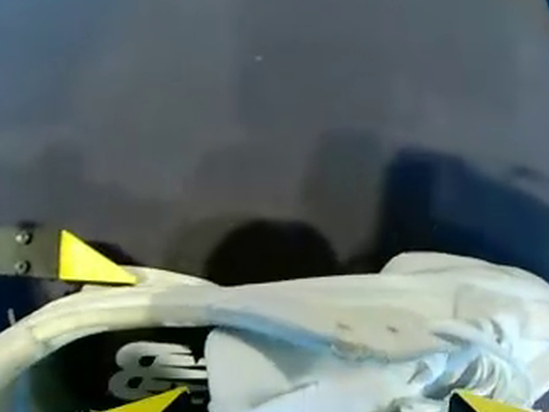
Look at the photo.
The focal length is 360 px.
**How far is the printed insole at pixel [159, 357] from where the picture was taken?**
I'd estimate 5.3 inches.

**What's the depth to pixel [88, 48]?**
8.1 inches from the camera.

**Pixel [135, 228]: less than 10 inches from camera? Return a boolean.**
true

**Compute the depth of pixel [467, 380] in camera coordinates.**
Estimated at 4.4 inches.

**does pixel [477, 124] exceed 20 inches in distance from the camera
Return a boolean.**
false

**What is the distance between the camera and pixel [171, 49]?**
Around 8.2 inches.

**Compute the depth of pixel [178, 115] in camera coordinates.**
Around 7.8 inches.

